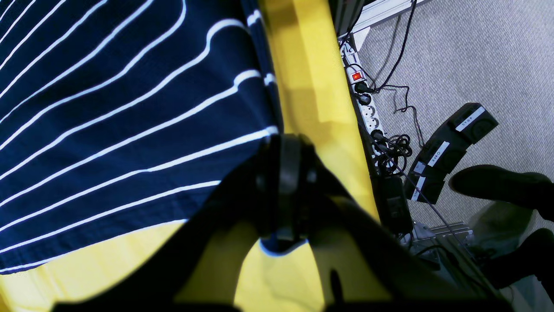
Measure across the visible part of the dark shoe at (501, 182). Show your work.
Real size ≈ 10.8 cm
Edges: (498, 200), (504, 169)
Apparent size = √((504 - 498)² + (200 - 169)²) = 32 px
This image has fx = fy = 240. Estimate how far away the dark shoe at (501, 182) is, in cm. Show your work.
Distance from the camera = focal length · real size / apparent size = 240 · 10.8 / 32 = 81.0 cm
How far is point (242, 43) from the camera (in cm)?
15.4
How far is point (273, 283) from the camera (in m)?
0.212
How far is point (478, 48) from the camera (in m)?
0.778
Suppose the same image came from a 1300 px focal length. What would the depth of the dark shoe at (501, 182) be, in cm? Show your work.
Distance from the camera = focal length · real size / apparent size = 1300 · 10.8 / 32 = 438.8 cm
